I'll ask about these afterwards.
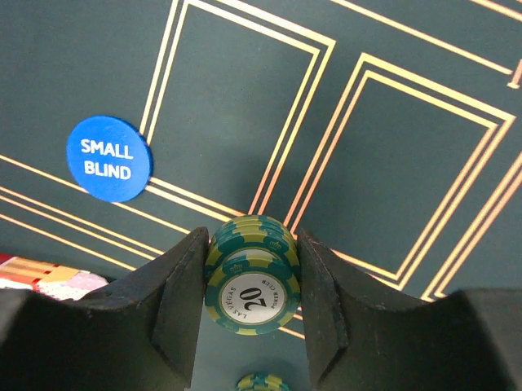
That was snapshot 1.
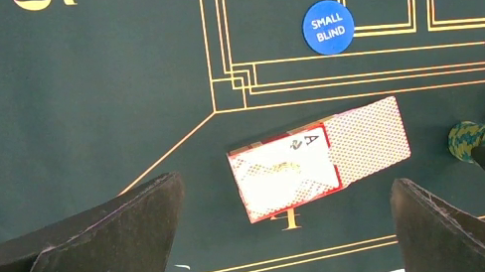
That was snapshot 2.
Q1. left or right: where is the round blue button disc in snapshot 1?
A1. left

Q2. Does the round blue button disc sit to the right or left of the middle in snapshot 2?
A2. right

